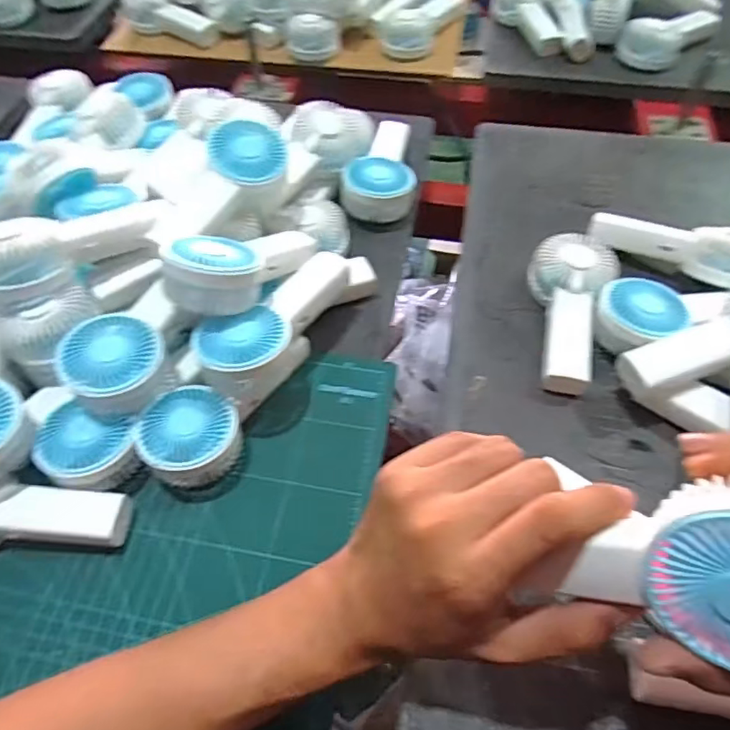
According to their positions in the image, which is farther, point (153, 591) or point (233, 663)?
point (153, 591)

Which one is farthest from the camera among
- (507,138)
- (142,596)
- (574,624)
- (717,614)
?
(507,138)

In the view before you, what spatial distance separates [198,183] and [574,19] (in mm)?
552

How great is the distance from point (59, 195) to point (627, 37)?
667mm

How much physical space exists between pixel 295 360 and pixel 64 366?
15.2 cm

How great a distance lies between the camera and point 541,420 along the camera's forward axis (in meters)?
0.406

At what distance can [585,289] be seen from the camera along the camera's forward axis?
0.432 metres

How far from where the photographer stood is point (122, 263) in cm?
42.0

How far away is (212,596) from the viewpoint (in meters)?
0.339

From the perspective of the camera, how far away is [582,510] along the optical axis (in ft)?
0.691

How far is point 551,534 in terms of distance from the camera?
207mm

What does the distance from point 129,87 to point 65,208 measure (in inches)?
9.23

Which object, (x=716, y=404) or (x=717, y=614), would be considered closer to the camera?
(x=717, y=614)

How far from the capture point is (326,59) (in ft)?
2.282

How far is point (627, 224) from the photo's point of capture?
463mm

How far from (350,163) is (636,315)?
286 millimetres

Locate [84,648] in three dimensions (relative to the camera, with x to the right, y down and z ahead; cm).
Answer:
(-16.5, 16.8, 32.4)

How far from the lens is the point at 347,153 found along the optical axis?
515 mm

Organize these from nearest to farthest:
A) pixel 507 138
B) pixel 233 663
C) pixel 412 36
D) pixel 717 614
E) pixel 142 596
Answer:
pixel 717 614, pixel 233 663, pixel 142 596, pixel 507 138, pixel 412 36

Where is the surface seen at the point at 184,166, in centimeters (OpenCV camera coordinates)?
(-14.7, -16.2, 44.7)

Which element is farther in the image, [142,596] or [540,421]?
[540,421]

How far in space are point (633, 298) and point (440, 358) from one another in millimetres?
152

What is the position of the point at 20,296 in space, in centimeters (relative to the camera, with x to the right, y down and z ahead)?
(-23.1, -4.6, 36.9)
